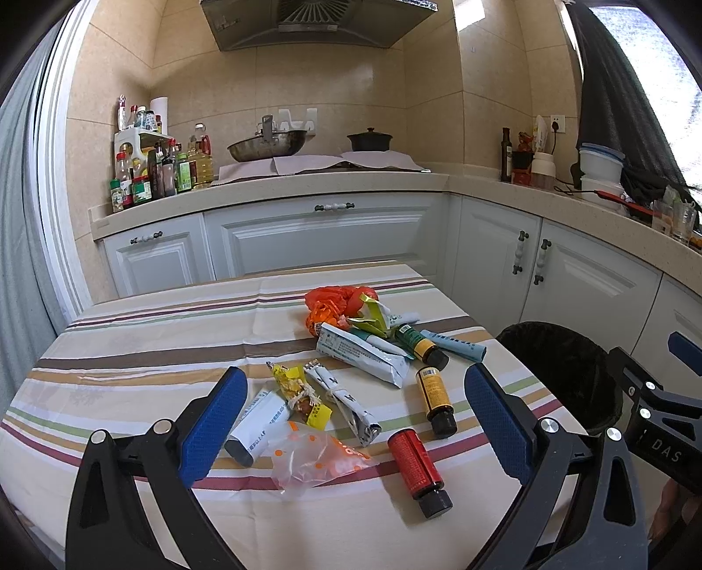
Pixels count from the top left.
What depth does the camera see the surface at (462,144) at? Roughly is fine.
Answer:
Roughly 34 inches from the viewpoint.
For this image, determine the depth of the surface at (213,452). Roughly is fine.
Answer:
3 inches, roughly.
I'd like to know the distance between the surface at (182,359) and the surface at (294,87). Roughly is fine.
Answer:
About 51 inches.
Which one is closer to the lens, the surface at (182,359) or the surface at (373,118), in this image?
Answer:
The surface at (182,359) is nearer.
